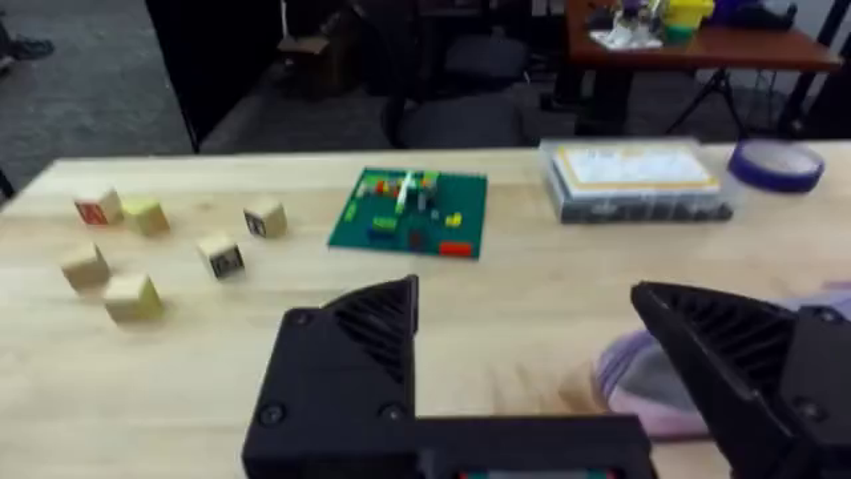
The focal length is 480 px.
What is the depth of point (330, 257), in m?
0.508
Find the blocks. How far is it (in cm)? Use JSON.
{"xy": [133, 296], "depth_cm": 43.0}
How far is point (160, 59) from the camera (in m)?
3.548
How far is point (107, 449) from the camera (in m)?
0.351
